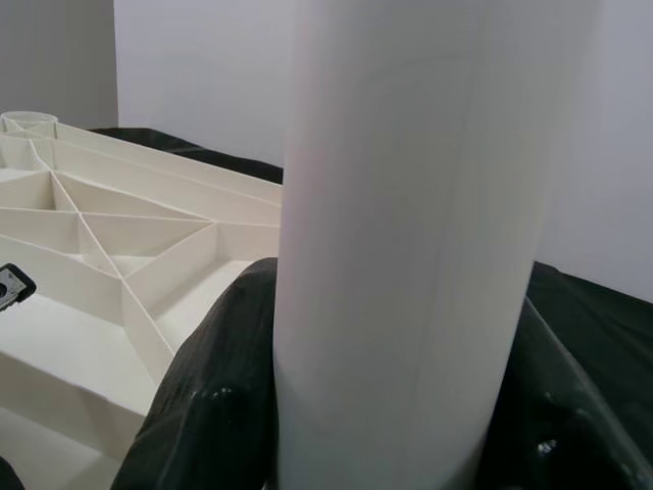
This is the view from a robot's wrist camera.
Input: Guess how far the point at (152, 418) is from the lens. A rough figure will do.
Output: 6 cm.
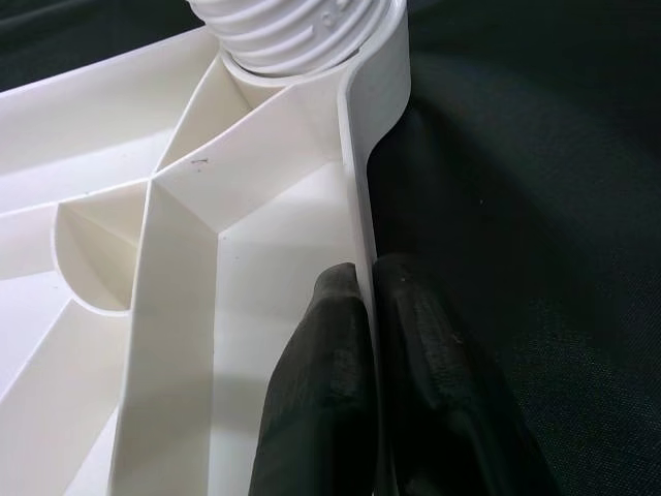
Input: Guess how far the point at (65, 81) is from the lens. A rough figure will do.
Output: 18 cm.
